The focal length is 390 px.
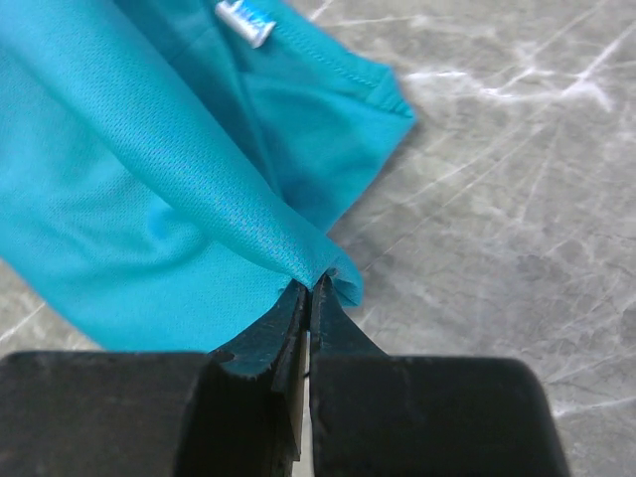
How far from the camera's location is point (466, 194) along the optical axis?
0.207 meters

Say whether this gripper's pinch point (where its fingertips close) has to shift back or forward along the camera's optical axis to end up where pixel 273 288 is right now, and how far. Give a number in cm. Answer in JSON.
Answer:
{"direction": "forward", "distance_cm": 3.1}

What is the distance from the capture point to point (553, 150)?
198 millimetres

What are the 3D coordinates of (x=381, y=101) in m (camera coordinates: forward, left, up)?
(0.200, -0.028, 0.069)

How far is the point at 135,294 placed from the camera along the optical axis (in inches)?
7.92

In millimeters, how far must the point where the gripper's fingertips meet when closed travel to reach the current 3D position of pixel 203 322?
76

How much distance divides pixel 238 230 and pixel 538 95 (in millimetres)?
164

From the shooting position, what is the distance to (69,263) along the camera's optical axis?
0.203m

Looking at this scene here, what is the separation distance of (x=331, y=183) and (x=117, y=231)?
110 millimetres

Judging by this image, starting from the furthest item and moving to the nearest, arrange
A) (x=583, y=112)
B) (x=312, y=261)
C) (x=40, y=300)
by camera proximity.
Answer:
(x=40, y=300), (x=583, y=112), (x=312, y=261)

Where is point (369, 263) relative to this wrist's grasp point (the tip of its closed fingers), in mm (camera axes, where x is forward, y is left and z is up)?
(72, -30, 3)

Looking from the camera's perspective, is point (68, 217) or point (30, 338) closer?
point (68, 217)

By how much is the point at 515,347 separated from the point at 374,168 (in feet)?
0.415

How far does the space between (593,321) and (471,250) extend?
75 millimetres

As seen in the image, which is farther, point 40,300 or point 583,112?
point 40,300

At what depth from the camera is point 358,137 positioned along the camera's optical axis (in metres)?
0.201

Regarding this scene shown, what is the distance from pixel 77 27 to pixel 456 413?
0.175 metres

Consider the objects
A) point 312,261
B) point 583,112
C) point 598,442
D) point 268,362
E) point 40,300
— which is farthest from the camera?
point 40,300

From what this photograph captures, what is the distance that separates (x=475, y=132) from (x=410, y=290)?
91 millimetres

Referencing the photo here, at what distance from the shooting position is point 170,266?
0.636 ft

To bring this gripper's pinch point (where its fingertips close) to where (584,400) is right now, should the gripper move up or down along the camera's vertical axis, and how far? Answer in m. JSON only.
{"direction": "down", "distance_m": 0.073}

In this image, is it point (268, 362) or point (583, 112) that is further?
point (583, 112)

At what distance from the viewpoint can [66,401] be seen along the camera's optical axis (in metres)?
0.031

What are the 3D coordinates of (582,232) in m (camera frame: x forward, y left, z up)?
(0.202, -0.134, 0.002)

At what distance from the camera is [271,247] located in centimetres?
13.7

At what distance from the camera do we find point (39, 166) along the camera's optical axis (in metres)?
0.199

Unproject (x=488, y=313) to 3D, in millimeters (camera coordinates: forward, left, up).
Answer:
(215, -90, -43)
